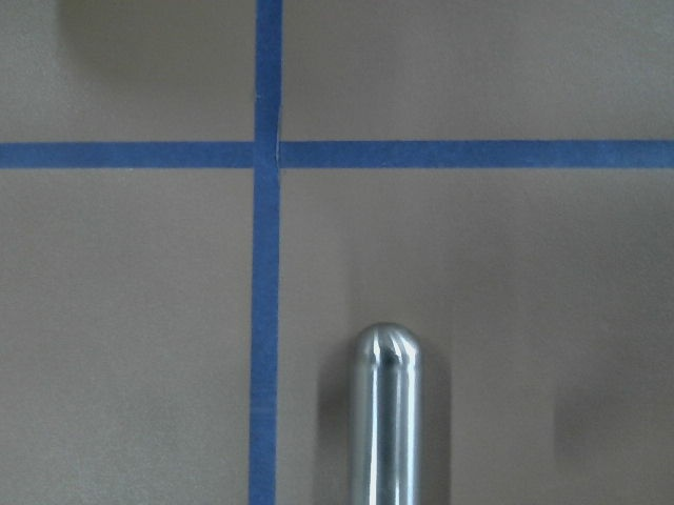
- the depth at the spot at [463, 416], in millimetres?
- 174 millimetres or so.
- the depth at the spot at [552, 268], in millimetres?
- 172 millimetres or so.
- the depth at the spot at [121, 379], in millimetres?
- 182 millimetres or so.
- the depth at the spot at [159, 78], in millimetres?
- 181 millimetres or so.
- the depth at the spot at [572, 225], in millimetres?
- 171 millimetres or so.
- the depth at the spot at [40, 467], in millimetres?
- 184 millimetres or so.
